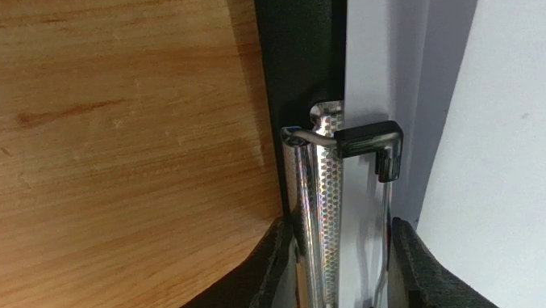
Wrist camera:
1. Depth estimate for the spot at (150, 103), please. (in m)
About 0.121 m from the camera.
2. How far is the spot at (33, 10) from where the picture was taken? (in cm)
It's about 10.3 cm away.
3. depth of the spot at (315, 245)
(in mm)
I'd say 146 mm.
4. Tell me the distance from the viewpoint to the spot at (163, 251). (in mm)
149 mm, roughly.
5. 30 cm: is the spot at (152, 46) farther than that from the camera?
no
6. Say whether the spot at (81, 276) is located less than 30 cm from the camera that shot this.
yes
